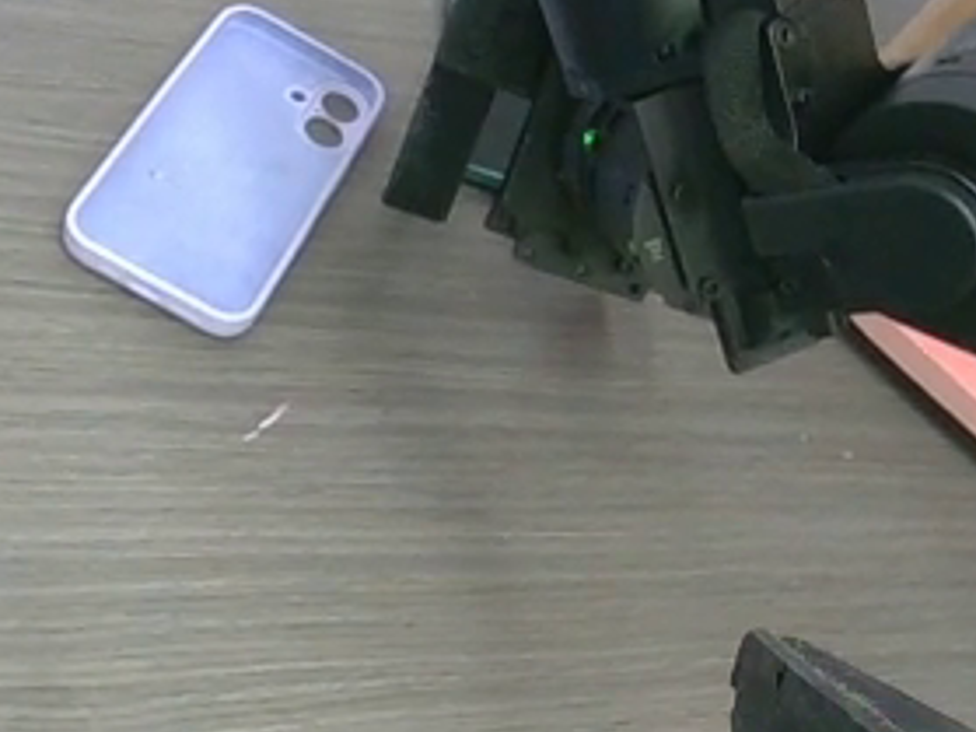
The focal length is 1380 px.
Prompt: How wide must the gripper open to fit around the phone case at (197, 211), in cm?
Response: roughly 7.6 cm

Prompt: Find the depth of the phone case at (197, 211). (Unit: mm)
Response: roughly 509 mm

